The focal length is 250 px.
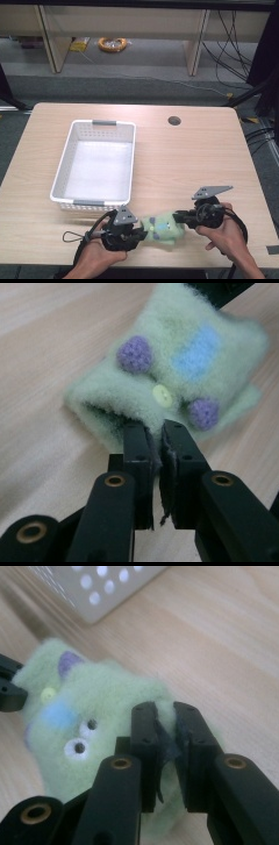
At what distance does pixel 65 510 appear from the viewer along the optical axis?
0.117 meters

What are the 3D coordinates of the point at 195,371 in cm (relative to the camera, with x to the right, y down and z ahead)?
(2.7, -2.4, 12.2)

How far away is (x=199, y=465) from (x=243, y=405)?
0.085m

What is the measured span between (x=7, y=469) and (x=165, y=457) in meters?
0.080

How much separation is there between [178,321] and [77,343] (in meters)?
0.077

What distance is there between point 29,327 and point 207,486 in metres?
0.156

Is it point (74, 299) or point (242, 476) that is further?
point (74, 299)

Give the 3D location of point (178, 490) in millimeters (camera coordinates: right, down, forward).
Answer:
(12, 20, 76)

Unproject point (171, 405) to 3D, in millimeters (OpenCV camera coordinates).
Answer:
(15, -8, 123)

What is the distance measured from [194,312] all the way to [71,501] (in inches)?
4.27

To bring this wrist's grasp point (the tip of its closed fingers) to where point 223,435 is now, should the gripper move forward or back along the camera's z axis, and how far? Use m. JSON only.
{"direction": "forward", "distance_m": 0.047}

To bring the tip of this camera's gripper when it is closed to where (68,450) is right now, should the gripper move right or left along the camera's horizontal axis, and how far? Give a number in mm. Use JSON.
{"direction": "left", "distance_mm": 45}

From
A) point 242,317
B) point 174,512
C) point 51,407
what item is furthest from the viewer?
point 242,317

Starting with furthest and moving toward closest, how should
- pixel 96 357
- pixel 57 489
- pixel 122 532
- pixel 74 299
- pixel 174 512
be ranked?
pixel 74 299, pixel 96 357, pixel 57 489, pixel 174 512, pixel 122 532

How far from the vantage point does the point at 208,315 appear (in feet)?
0.411

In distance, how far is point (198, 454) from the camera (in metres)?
0.078

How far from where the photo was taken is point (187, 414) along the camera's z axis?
12.3 cm

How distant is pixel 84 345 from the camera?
16.9cm

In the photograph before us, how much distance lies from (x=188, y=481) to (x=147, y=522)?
18mm

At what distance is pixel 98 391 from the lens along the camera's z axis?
0.324ft

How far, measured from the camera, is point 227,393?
128 mm

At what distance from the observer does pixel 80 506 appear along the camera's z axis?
119 millimetres

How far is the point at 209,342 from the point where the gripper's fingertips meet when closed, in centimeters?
5.3

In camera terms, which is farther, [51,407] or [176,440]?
[51,407]

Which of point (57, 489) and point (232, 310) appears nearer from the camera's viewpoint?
point (57, 489)

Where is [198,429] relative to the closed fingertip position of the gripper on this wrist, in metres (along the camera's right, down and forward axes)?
(0.020, -0.003, 0.004)

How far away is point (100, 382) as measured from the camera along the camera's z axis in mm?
100
